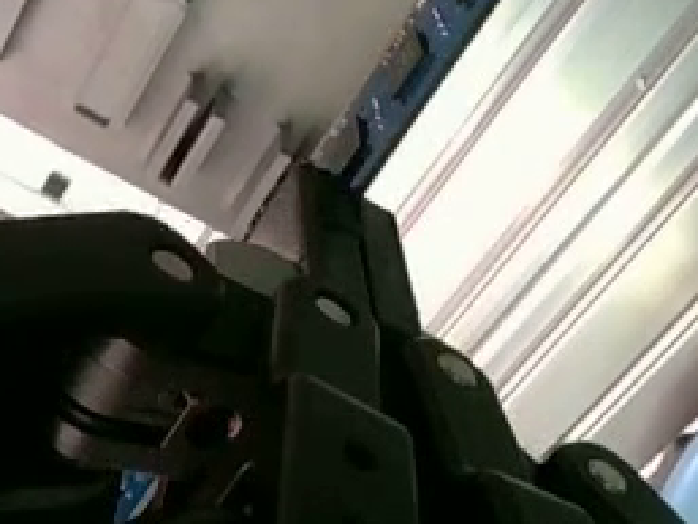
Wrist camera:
Query: Guess how far the point at column 683, row 259 is from the lens.
Result: About 424 mm
Query: From where the camera stands, is the point at column 688, row 237 or the point at column 335, row 232 closer?
Result: The point at column 335, row 232
Query: Which object has the greater depth, the point at column 452, row 357 or the point at column 357, row 31?
Result: The point at column 357, row 31
